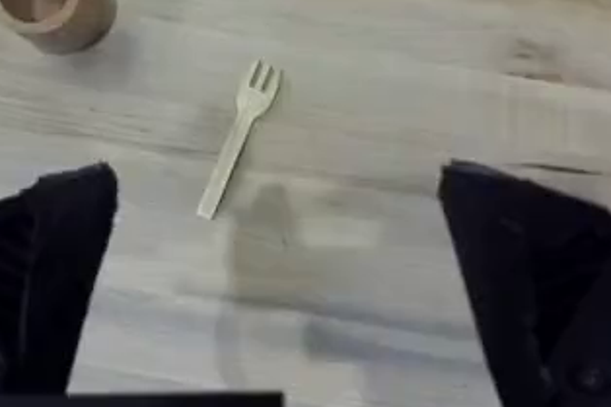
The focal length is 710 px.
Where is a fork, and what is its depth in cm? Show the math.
Location: (240, 137)
Edge pixels: (217, 212), (268, 63)
Span in the image = √((268 - 217)² + (212 - 63)²) = 157 px
Physical span ≈ 10.6 cm
Depth = focal length × physical span / span in the image = 710 × 10.6 / 157 = 47.9 cm
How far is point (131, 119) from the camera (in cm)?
48.3
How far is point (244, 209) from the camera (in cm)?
47.6
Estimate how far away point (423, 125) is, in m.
0.480
